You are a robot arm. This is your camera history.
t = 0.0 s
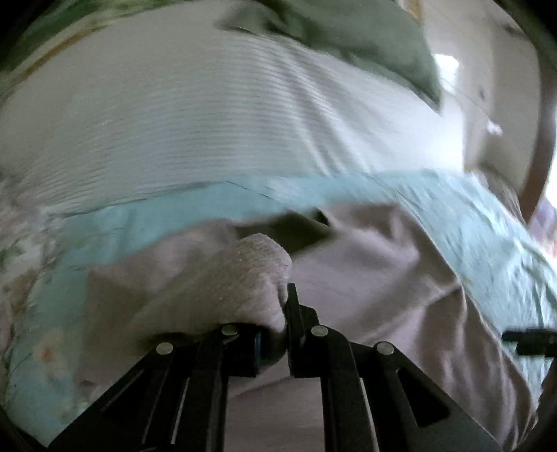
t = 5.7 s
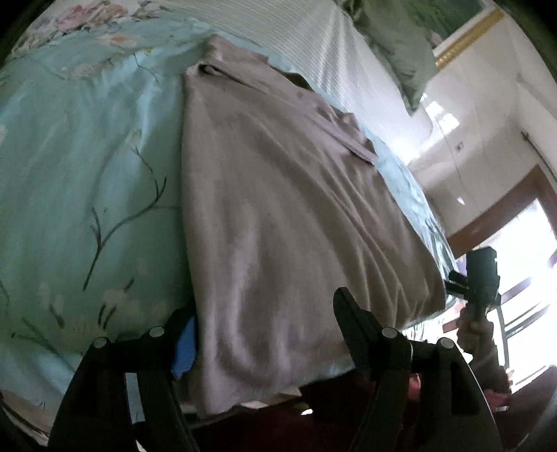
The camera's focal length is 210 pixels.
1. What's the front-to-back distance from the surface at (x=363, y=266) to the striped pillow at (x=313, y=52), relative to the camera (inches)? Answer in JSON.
{"value_in": 9.9}
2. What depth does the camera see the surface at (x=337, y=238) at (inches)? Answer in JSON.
{"value_in": 8.7}
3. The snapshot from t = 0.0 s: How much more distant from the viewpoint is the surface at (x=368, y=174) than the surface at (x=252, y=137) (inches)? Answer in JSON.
{"value_in": 5.1}
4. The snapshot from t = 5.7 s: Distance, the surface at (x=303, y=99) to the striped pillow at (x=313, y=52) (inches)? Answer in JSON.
{"value_in": 10.8}
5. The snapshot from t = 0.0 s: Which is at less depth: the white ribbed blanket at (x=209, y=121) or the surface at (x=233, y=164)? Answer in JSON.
{"value": "white ribbed blanket at (x=209, y=121)"}
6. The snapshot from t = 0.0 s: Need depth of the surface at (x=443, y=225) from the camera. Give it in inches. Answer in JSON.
{"value_in": 15.1}
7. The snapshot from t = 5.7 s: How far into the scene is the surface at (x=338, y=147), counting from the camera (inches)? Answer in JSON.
{"value_in": 15.9}
